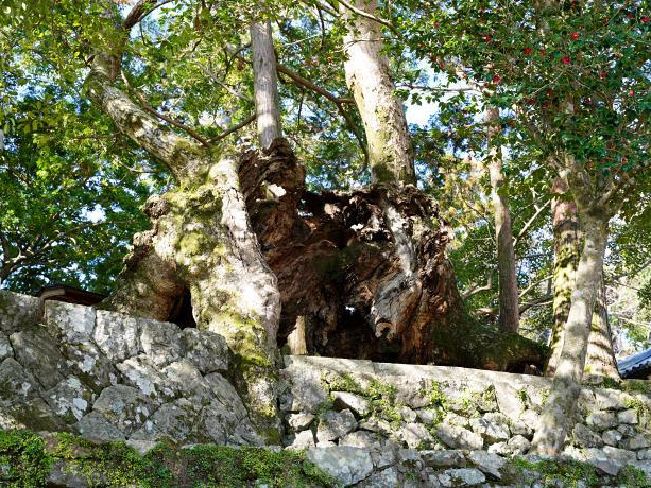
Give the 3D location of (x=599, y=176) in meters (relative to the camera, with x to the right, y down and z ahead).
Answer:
(2.87, -0.71, 6.43)

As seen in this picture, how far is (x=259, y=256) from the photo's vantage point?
5934mm

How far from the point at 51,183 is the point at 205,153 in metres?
7.68

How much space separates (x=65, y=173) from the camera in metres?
12.0

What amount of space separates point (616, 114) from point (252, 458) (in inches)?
179

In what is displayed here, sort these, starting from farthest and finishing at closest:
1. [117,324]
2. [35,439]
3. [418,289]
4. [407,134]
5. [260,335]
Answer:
[407,134]
[418,289]
[260,335]
[117,324]
[35,439]

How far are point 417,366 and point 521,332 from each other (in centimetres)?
1404

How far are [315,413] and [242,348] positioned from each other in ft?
2.66

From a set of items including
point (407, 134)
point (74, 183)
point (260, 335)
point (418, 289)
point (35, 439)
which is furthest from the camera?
point (74, 183)

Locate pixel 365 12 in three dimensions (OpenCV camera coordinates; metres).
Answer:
(0.60, -3.46, 9.13)

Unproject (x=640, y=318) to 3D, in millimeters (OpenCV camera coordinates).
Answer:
(10384, 2465, 20189)

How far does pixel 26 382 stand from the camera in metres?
3.61

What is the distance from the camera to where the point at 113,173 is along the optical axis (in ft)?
45.8

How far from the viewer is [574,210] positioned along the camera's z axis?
8.40m

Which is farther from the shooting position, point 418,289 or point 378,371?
point 418,289

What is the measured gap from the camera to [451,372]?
578 cm

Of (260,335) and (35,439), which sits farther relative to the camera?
(260,335)

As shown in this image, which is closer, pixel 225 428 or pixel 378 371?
pixel 225 428

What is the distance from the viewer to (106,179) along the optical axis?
1404 centimetres

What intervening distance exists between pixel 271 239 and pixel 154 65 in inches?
167

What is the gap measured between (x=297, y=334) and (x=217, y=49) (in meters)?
7.47

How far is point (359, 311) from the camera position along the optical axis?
694 cm

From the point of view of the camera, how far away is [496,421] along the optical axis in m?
5.63
